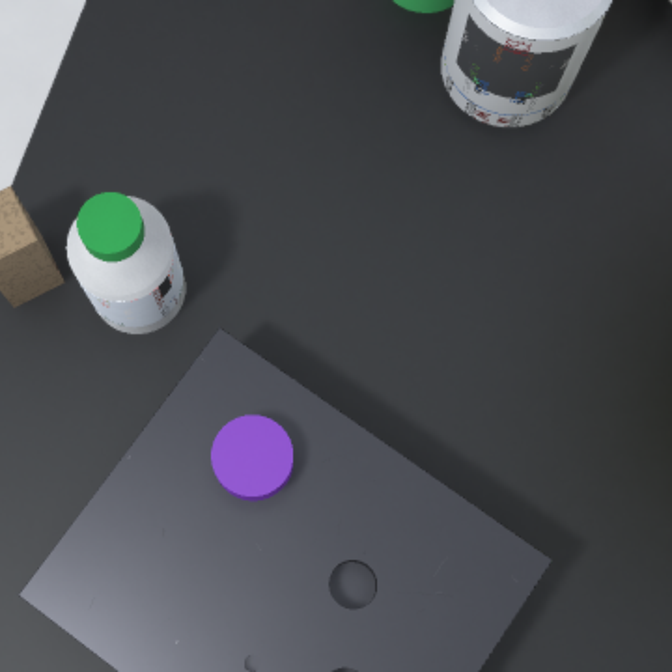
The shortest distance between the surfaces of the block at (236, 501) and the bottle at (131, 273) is 35 mm.
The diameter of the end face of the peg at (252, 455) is 38 mm.
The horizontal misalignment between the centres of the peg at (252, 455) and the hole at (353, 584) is 74 mm.
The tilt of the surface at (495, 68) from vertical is 0 deg.
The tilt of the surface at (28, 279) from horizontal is 90 deg.
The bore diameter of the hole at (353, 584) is 23 mm.
